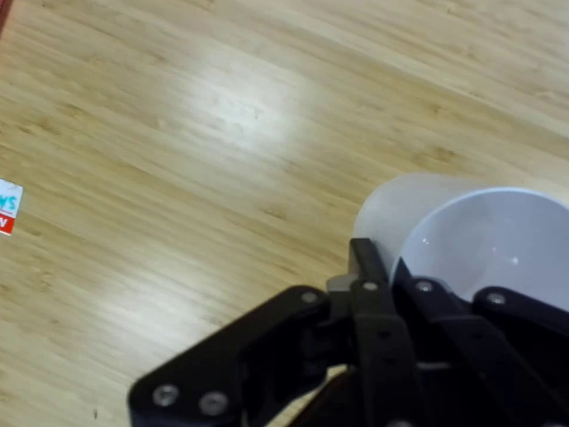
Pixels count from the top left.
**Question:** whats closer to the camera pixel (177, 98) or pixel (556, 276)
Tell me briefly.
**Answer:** Pixel (556, 276).

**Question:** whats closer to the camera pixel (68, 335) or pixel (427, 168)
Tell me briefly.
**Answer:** Pixel (427, 168).

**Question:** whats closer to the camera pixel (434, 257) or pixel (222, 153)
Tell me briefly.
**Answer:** Pixel (434, 257).

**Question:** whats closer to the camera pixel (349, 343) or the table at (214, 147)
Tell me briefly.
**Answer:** Pixel (349, 343).

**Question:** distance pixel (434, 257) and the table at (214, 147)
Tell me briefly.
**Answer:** Approximately 16.5cm.

